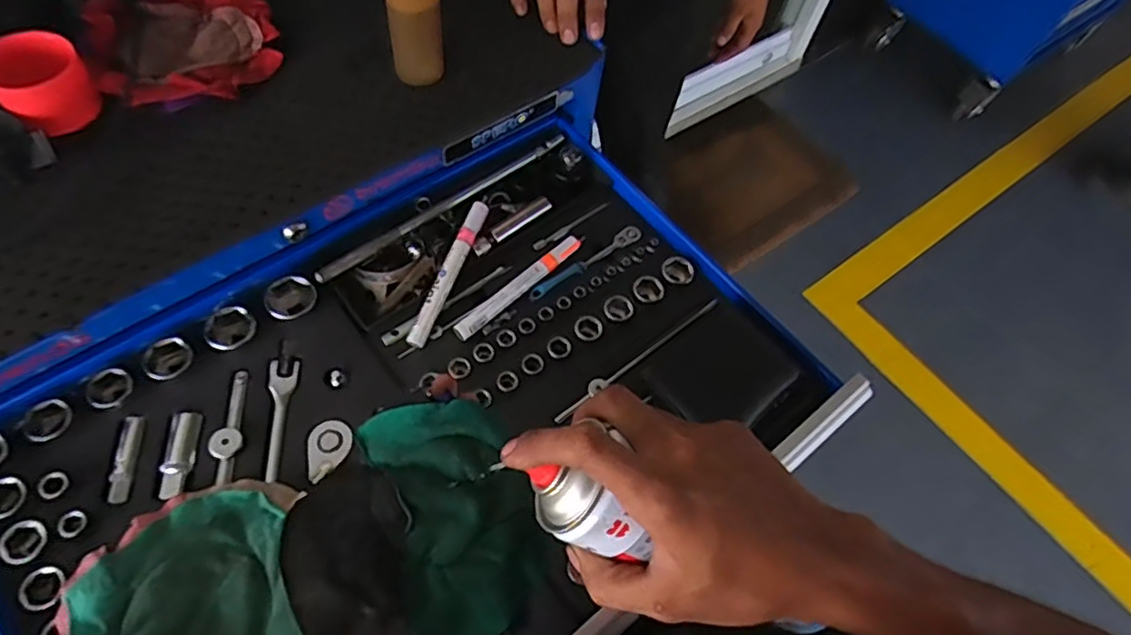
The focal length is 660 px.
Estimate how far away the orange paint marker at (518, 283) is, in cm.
58.8
